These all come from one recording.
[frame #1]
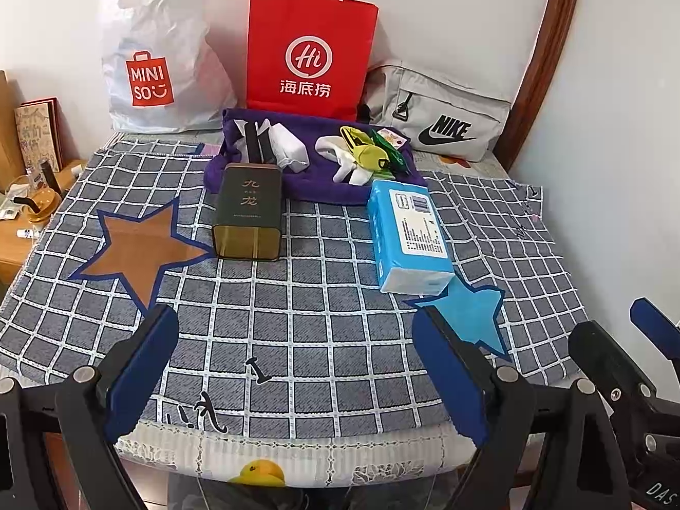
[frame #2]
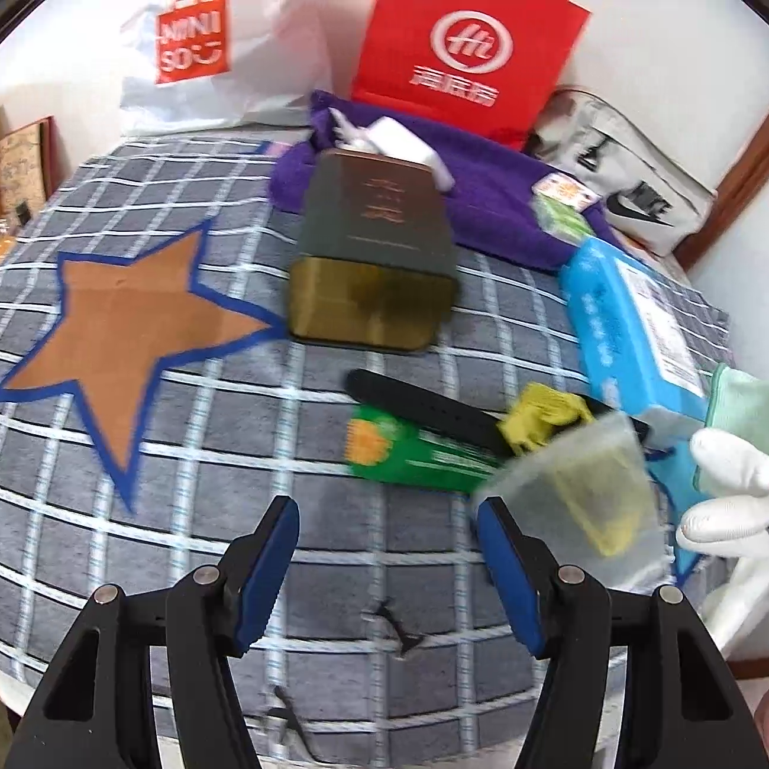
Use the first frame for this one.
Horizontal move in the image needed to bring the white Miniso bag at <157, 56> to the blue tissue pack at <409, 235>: right.
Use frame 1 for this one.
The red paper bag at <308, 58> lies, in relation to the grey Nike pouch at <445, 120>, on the left side of it in the image.
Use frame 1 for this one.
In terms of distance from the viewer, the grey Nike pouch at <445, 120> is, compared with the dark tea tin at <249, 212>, farther.
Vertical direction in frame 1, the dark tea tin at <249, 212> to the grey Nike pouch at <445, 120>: up.
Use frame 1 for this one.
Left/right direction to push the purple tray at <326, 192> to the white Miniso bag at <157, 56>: left.
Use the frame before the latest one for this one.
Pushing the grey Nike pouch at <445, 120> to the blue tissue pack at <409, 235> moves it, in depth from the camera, closer
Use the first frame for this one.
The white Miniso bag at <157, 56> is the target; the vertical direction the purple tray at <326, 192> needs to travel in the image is up.
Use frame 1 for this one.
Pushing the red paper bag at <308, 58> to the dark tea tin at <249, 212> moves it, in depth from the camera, closer
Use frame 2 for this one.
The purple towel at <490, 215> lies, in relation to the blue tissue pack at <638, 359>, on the left side of it in the image.
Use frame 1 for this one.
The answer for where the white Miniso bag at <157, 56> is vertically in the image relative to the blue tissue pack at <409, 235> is up.
